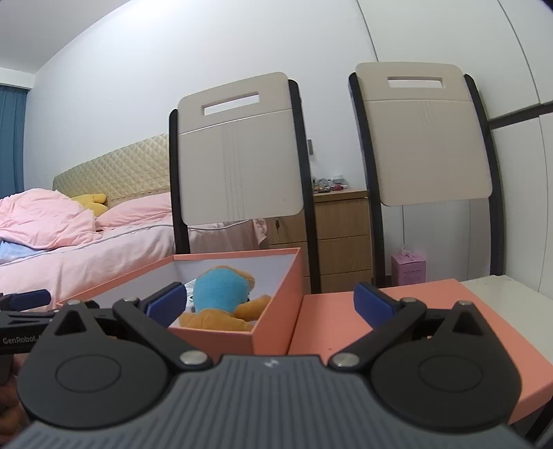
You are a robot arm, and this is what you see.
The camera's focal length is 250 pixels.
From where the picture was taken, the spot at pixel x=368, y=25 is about 45 in away.
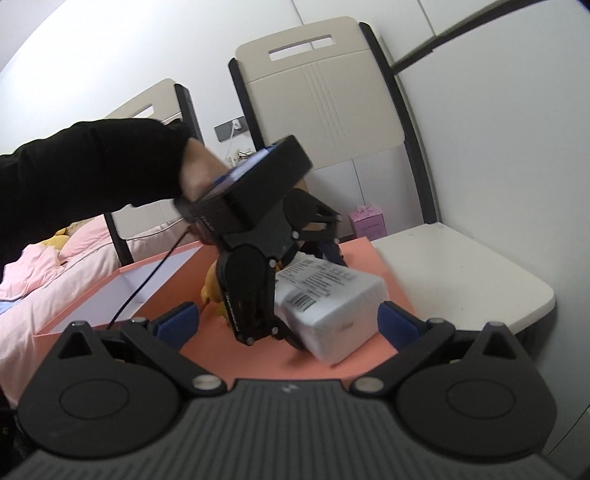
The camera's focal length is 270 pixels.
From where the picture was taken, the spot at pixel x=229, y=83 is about 50 in away.
